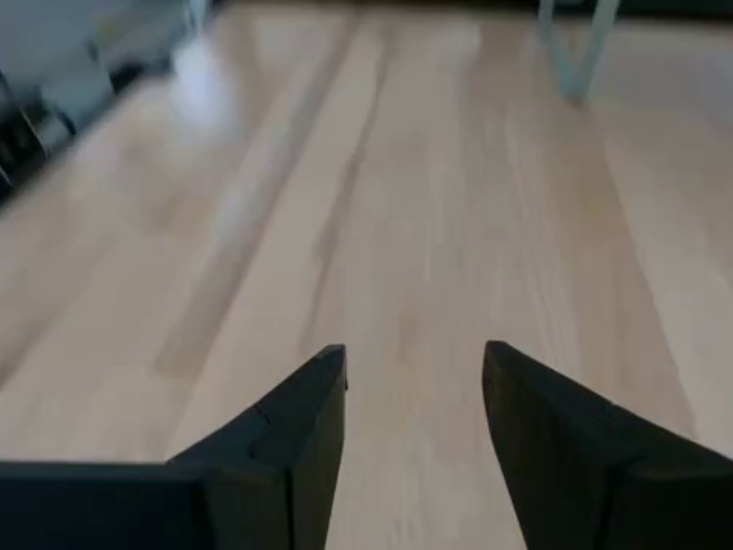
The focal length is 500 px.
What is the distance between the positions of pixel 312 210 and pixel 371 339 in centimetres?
11.5

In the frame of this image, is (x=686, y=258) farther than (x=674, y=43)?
No

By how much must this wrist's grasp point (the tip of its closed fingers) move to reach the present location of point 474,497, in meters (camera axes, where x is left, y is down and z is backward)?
(-0.035, 0.072, -0.092)

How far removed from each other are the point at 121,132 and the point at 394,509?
36.9cm

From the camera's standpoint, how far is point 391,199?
34.1 cm

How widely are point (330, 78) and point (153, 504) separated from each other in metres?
0.49

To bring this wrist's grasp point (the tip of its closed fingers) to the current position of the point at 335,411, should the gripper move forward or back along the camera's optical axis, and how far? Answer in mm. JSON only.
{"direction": "back", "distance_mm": 24}

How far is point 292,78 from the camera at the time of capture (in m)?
0.48

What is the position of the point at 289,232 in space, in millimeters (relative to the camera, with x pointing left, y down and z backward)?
(50, -27, -317)

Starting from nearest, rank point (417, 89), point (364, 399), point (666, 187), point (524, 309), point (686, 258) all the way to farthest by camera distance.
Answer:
point (364, 399)
point (524, 309)
point (686, 258)
point (666, 187)
point (417, 89)

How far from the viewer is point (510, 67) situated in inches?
19.51

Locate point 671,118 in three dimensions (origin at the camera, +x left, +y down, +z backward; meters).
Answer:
(-0.263, -0.135, -0.425)

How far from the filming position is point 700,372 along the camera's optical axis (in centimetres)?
24.4

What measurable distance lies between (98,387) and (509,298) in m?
0.22

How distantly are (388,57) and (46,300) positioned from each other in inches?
15.60

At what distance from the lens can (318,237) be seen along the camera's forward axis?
0.31 meters

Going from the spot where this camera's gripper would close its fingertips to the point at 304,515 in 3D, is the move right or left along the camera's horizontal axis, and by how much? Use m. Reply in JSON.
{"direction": "left", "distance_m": 0.018}

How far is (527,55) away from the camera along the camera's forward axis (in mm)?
517

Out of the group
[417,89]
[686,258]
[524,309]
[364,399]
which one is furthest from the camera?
[417,89]

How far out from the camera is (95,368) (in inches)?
9.60

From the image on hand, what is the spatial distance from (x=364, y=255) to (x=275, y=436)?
24.1 cm

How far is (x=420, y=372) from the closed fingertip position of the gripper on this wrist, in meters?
0.14

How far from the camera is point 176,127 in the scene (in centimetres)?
41.3

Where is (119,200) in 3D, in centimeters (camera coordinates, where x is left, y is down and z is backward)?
(17.2, -5.2, -34.1)

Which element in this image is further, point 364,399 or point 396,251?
point 396,251

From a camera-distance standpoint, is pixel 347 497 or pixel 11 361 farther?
pixel 11 361

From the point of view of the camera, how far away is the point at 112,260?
299 mm
